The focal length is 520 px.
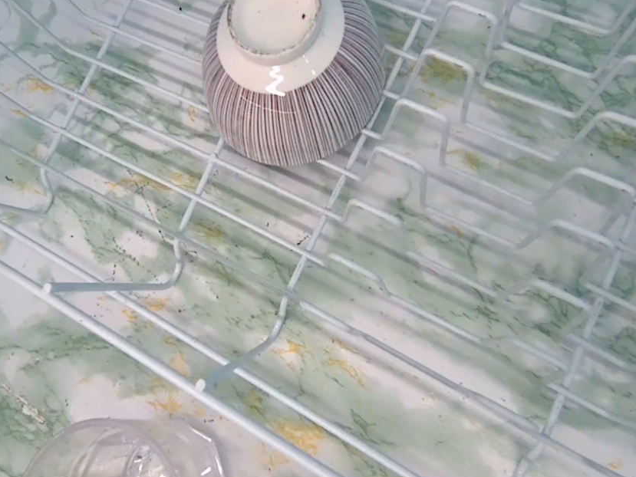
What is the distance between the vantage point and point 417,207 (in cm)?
32.0

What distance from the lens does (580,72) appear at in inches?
12.85

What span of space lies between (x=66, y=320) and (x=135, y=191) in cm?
9.4

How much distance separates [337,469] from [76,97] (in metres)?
0.28

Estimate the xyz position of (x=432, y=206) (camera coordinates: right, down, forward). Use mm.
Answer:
(68, -18, 319)

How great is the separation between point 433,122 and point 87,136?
0.24 metres

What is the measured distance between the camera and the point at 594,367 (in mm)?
290

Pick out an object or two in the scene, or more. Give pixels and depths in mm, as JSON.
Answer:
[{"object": "upturned purple-striped bowl", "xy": [291, 72], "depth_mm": 265}]

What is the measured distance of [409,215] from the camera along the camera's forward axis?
319mm

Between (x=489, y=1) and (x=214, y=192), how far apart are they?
21.1 centimetres

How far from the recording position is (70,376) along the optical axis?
0.32 meters

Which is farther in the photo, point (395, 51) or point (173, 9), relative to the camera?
point (173, 9)

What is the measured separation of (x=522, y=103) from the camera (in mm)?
326

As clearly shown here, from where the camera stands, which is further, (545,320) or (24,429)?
(24,429)

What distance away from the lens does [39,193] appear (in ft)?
1.16

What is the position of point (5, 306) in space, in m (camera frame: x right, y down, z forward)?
(-0.218, 0.044, 0.338)

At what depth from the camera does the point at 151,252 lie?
0.34m

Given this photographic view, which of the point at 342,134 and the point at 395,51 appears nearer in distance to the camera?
the point at 342,134
